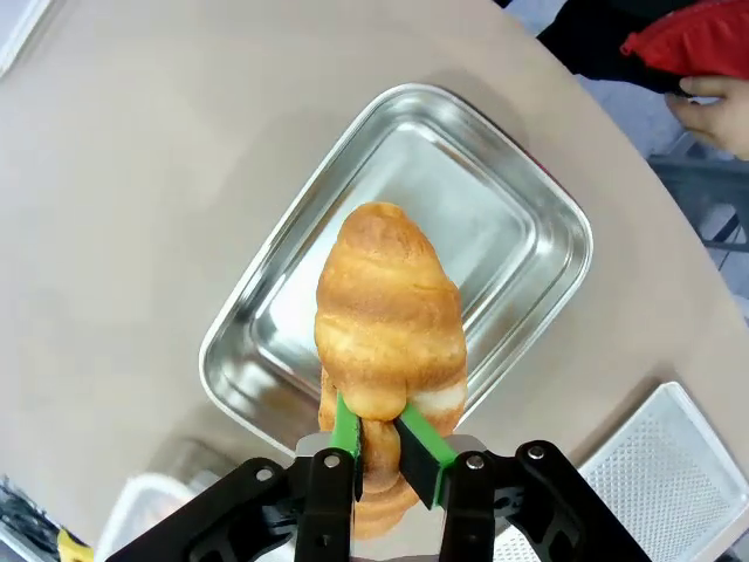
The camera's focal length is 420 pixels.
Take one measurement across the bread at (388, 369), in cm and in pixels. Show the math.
True span: about 4.7 cm
Opposite edges: (322, 372), (465, 366)
Span in pixels = sqrt((465 - 322)^2 + (372 - 366)^2) = 143 px
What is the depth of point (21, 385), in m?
0.269
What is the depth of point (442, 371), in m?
0.131
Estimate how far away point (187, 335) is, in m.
0.252
